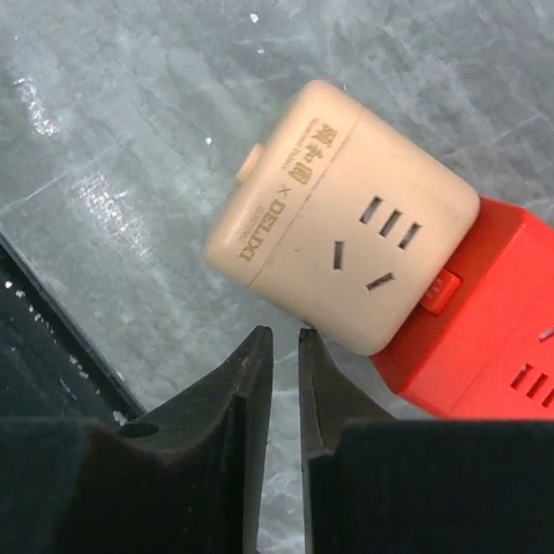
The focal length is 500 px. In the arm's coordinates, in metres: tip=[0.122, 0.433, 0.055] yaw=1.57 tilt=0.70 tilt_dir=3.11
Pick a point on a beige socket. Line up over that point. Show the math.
Beige socket: at (350, 214)
Where the gripper would land: (286, 303)
Gap right in the picture ~ 0.017 m
Gap up in the picture ~ 0.038 m
Picture right, in the arm's axes = (cos(yaw), sin(yaw)) = (cos(1.57), sin(1.57)) = (0.001, 1.000)
Picture up, in the arm's axes = (-sin(yaw), cos(yaw)) = (-1.000, 0.001)
Move = gap right * picture right + gap up * picture up = 0.017 * (0.001, 1.000) + 0.038 * (-1.000, 0.001) = (-0.038, 0.017) m
Goal = tip + move = (0.122, 0.433) + (-0.038, 0.017) = (0.084, 0.450) m
Length of the move = sqrt((-0.038)**2 + 0.017**2) = 0.042 m
Lined up already (within 0.02 m)? 0.042 >= 0.02, so no
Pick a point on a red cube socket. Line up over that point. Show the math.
Red cube socket: at (526, 335)
Where the gripper would land: (286, 303)
Gap right in the picture ~ 0.064 m
Gap up in the picture ~ 0.006 m (measured parallel to the ground, though from here the point appears below the landing spot)
Picture right, in the arm's axes = (cos(yaw), sin(yaw)) = (cos(1.57), sin(1.57)) = (0.001, 1.000)
Picture up, in the arm's axes = (-sin(yaw), cos(yaw)) = (-1.000, 0.001)
Move = gap right * picture right + gap up * picture up = 0.064 * (0.001, 1.000) + 0.006 * (-1.000, 0.001) = (-0.006, 0.064) m
Goal = tip + move = (0.122, 0.433) + (-0.006, 0.064) = (0.116, 0.497) m
Length of the move = sqrt((-0.006)**2 + 0.064**2) = 0.064 m
Lined up already (within 0.02 m)? 0.064 >= 0.02, so no
